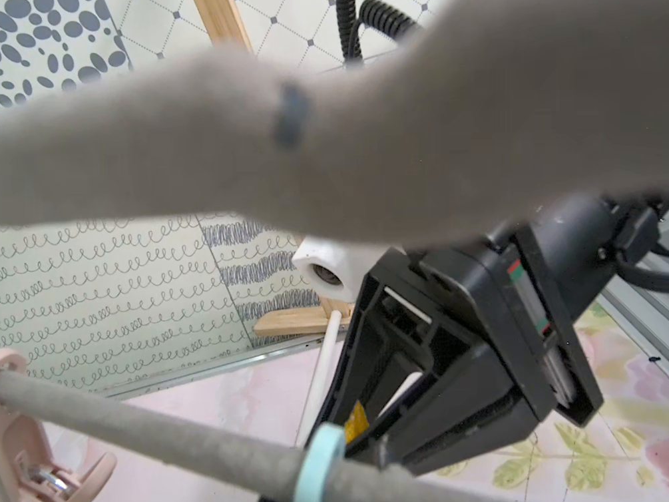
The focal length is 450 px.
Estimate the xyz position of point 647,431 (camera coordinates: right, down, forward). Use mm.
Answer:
(236, 126, 347)

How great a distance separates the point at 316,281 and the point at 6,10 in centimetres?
40.0

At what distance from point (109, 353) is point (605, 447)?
563 millimetres

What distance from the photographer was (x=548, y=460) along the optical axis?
350 mm

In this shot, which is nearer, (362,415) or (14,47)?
(362,415)

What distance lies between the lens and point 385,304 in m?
0.174

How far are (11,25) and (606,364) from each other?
0.616 metres

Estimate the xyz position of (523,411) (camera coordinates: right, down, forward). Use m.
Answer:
(0.060, 0.047, 0.146)

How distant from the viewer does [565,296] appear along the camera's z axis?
14.8 centimetres

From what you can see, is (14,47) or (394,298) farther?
(14,47)

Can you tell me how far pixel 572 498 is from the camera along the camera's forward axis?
1.065 ft

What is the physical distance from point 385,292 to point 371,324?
13 millimetres

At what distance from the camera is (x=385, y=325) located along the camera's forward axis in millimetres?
174

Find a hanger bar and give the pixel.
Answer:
[152,429]

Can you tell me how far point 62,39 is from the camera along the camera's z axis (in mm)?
417

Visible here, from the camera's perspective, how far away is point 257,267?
0.557 m

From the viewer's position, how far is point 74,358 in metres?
0.600

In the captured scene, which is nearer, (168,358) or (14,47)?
(14,47)
